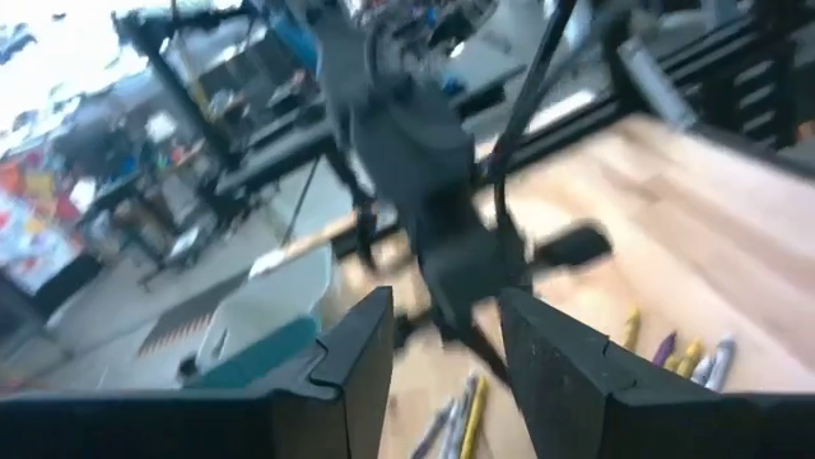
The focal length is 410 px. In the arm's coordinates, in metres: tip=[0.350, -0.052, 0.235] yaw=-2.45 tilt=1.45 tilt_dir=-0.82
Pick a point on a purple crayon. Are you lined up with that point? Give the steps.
Purple crayon: at (669, 343)
Spot straight below the gripper: below the image
Gap right in the image ≈ 0.100 m
Gap up in the image ≈ 0.155 m
Image right, in the arm's axes = (cos(yaw), sin(yaw)) = (cos(-2.45), sin(-2.45)) = (-0.770, -0.638)
Image up, in the arm's axes = (-sin(yaw), cos(yaw)) = (0.638, -0.770)
Move = gap right × image right + gap up × image up = 0.100 × (-0.770, -0.638) + 0.155 × (0.638, -0.770) = (0.022, -0.183) m
Goal = tip + move = (0.350, -0.052) + (0.022, -0.183) = (0.372, -0.235) m
Distance to move = √(0.022² + (-0.183)²) = 0.184 m
Lined up (within 0.02 m)? 0.184 ≥ 0.02, so no
